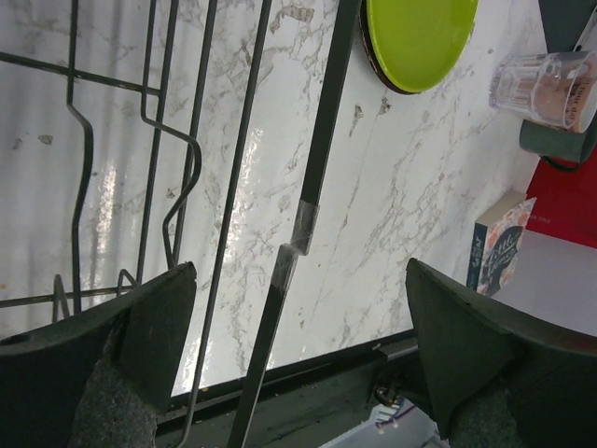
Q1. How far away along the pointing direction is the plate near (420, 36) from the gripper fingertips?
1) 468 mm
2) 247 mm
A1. 2) 247 mm

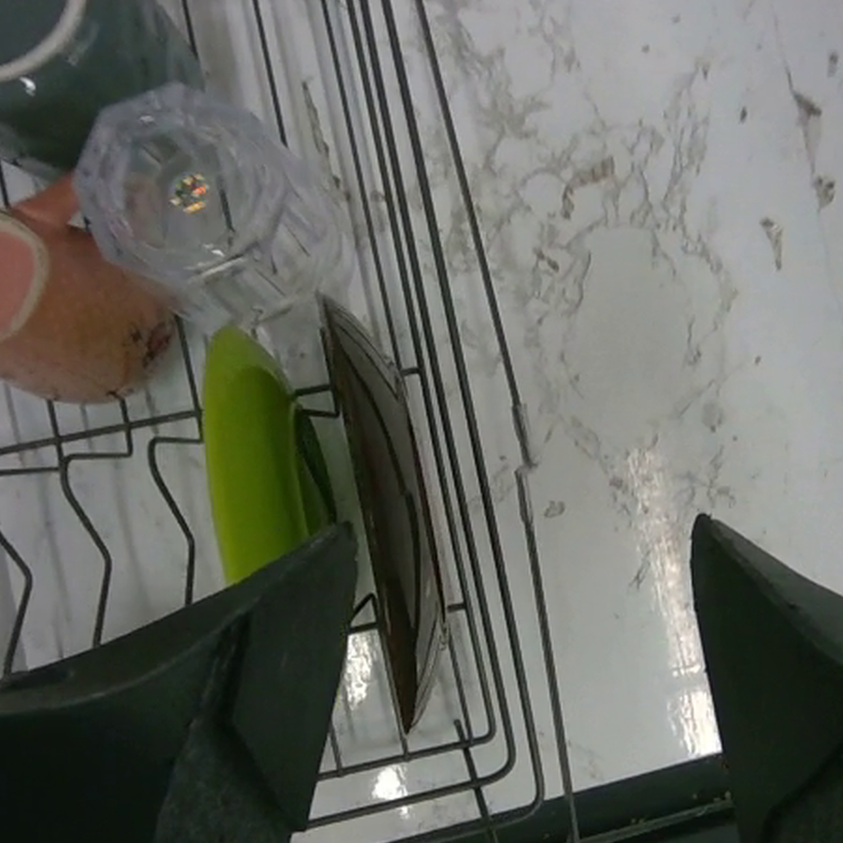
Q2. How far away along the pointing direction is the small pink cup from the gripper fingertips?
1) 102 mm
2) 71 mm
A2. 1) 102 mm

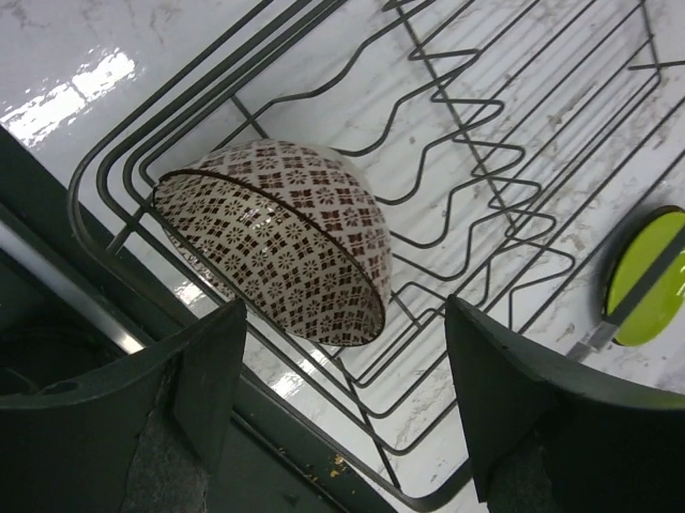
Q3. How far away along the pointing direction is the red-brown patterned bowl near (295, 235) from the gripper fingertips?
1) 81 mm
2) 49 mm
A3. 1) 81 mm

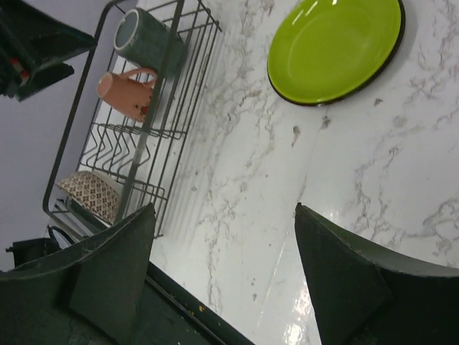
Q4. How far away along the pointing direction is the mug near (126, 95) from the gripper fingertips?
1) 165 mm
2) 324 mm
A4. 2) 324 mm

